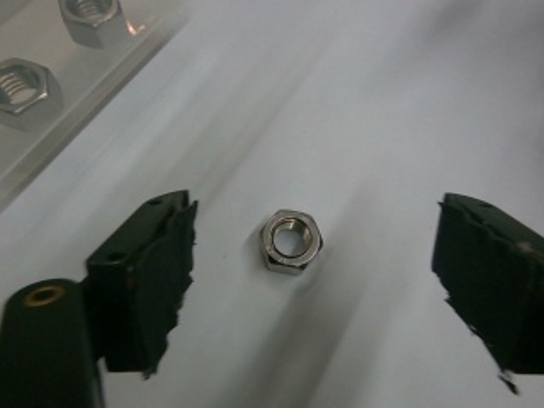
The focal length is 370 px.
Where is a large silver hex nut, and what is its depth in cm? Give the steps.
Pixel: (291, 240)
Edges: (260, 242), (322, 242)
Span in pixels = 322 - 260 = 62 px
Actual span ≈ 2.2 cm
Depth = focal length · actual span / span in pixels = 370 · 2.2 / 62 = 13.1 cm
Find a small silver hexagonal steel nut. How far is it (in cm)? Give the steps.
Pixel: (94, 19)
Edges: (65, 23), (126, 23)
Span in pixels = 126 - 65 = 61 px
Actual span ≈ 2.1 cm
Depth = focal length · actual span / span in pixels = 370 · 2.1 / 61 = 12.7 cm
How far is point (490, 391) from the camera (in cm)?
13.0
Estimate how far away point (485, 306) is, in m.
0.079
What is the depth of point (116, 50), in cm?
17.0
